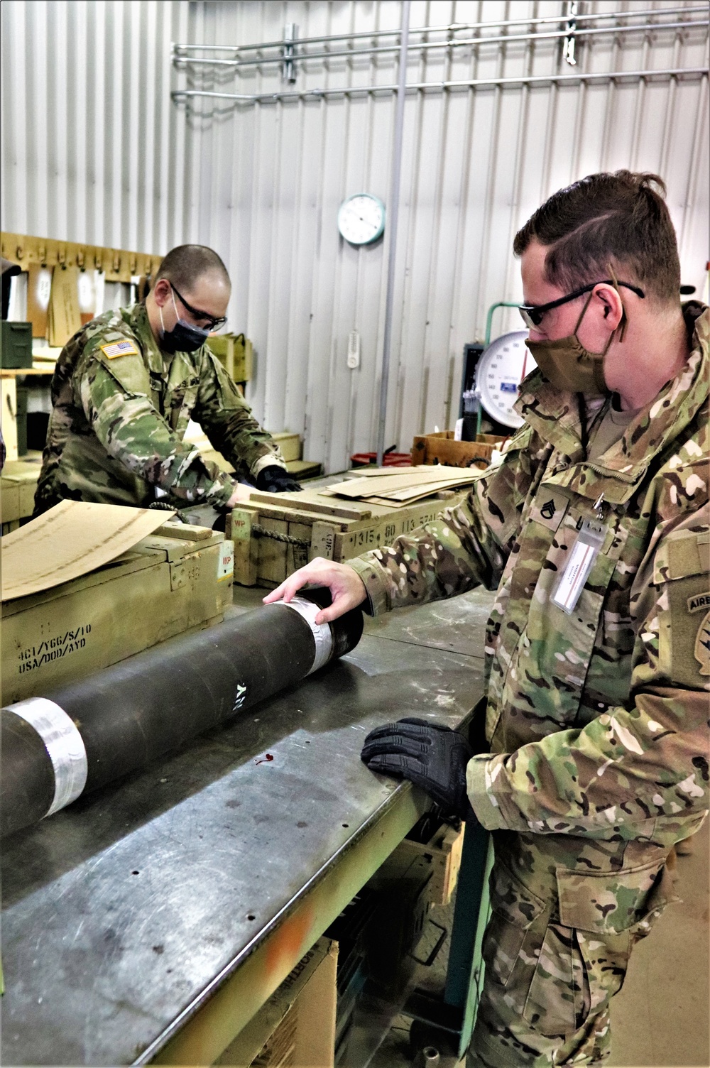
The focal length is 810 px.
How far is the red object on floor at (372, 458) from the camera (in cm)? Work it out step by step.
Opposite edges: (350, 459), (411, 458)
True size ≈ 37.0 cm
Apparent size = sqrt((411 - 350)^2 + (459 - 458)^2) = 61 px
Distance = focal length * true size / apparent size = 810 * 37.0 / 61 = 491.3 cm
